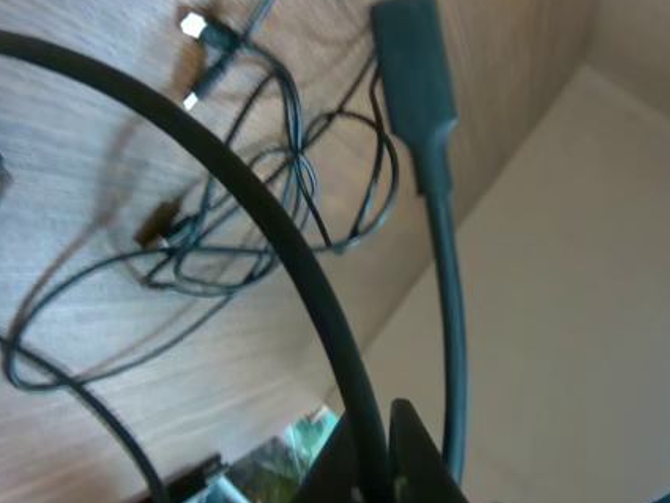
Question: How far back from the lens is point x=292, y=51?
Answer: 0.246 m.

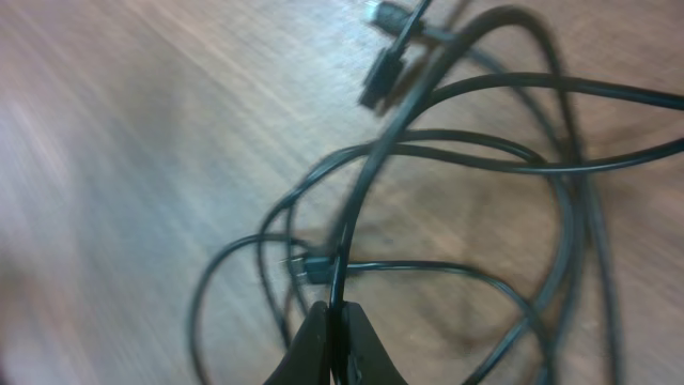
Question: How far back from the lens is point x=156, y=58?
Answer: 0.211 m.

